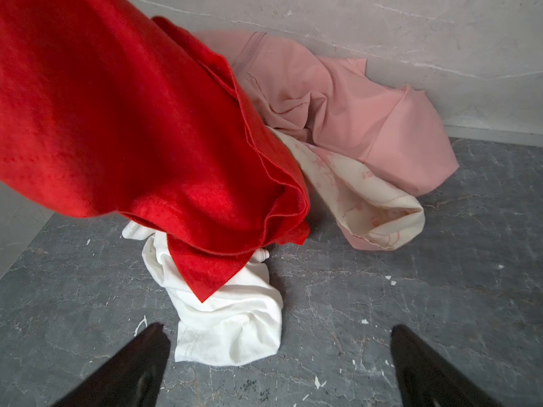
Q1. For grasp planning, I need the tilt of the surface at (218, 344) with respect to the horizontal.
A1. 12°.

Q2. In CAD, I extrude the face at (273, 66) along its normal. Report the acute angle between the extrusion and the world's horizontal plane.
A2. 58°.

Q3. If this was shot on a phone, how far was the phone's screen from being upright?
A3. 56°.

